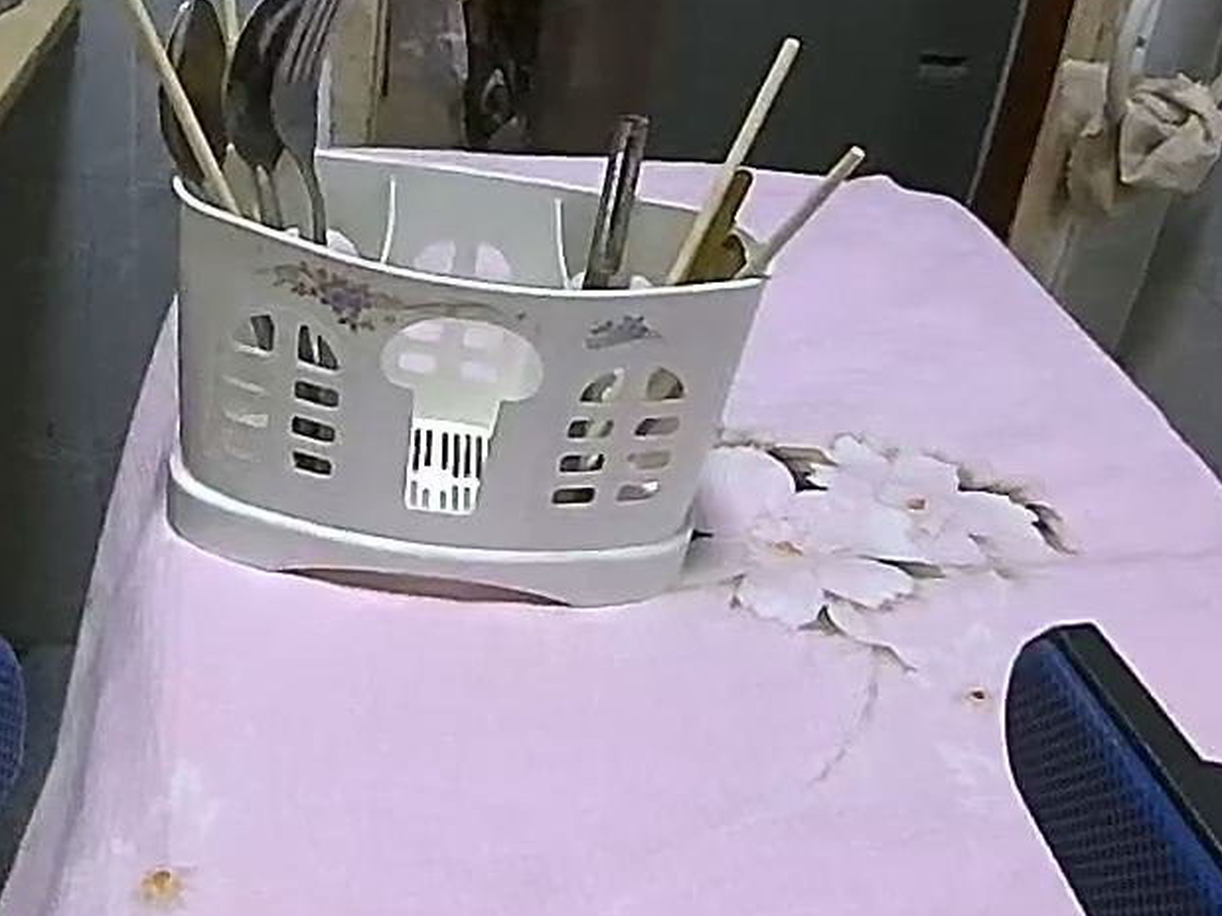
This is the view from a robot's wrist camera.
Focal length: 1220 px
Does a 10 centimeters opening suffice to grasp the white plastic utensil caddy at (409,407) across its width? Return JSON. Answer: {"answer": false}
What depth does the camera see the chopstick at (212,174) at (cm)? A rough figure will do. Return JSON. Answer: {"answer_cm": 36}
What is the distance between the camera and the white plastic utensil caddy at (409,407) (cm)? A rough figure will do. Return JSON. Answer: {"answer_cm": 37}
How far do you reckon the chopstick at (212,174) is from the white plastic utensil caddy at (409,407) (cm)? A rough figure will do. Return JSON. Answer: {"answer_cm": 9}
